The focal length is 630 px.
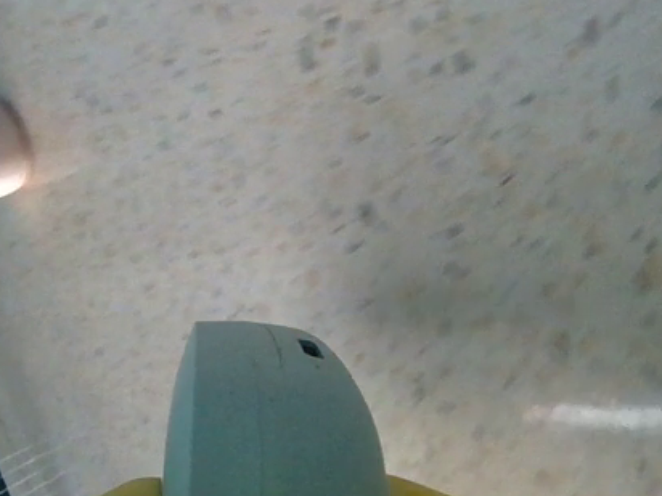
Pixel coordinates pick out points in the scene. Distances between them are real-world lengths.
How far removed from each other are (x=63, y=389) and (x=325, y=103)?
28.3 cm

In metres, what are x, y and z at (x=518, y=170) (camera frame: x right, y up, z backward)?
(0.028, 0.011, -0.098)

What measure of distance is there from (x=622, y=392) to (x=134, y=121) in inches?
5.48

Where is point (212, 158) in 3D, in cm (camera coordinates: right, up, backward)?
(-2.9, 2.2, -15.5)

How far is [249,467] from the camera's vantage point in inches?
2.83

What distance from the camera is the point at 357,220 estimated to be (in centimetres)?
12.6

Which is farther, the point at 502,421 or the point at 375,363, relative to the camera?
the point at 375,363

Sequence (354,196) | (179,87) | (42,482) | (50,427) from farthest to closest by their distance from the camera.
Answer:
(42,482) > (50,427) > (179,87) > (354,196)

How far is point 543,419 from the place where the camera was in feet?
0.36

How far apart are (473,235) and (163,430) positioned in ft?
0.59

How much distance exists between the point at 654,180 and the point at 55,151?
0.667ft

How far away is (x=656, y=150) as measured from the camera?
3.31 inches

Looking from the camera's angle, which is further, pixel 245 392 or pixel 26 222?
pixel 26 222

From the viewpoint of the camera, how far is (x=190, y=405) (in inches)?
3.02

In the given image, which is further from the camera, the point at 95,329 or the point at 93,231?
the point at 95,329

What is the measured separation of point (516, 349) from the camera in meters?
0.11

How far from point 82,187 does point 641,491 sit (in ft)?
0.63

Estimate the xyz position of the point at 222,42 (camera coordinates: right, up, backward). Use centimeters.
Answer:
(-2.4, 4.5, -13.7)

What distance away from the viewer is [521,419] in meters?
0.11

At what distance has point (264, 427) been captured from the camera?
75mm

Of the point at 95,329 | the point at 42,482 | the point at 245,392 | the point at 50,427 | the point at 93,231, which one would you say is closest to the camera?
the point at 245,392

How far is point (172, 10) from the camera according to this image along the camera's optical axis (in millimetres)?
146

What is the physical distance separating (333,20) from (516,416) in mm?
77
